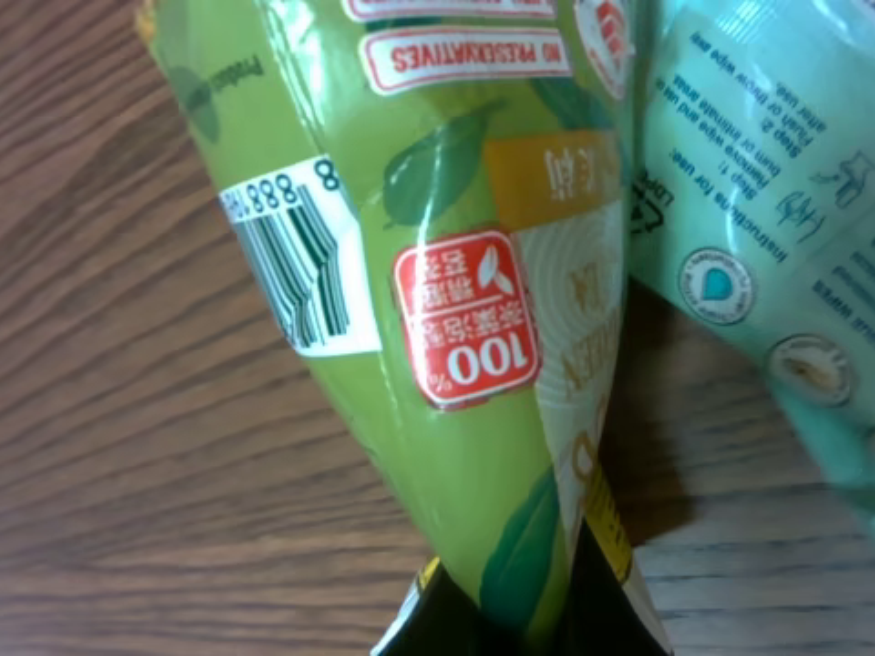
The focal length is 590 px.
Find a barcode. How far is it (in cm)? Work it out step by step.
Pixel: (287, 208)
Edges: (274, 174), (347, 352)
Apparent span = sqrt((347 - 274)**2 + (352 - 174)**2) = 192 px
Actual span ~ 2.1 cm
Distance from the camera = focal length * actual span / apparent span = 590 * 2.1 / 192 = 6.5 cm
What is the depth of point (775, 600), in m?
0.13
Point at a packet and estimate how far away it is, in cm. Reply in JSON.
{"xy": [405, 121], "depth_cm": 5.9}
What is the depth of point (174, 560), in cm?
19.2
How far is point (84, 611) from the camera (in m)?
0.22
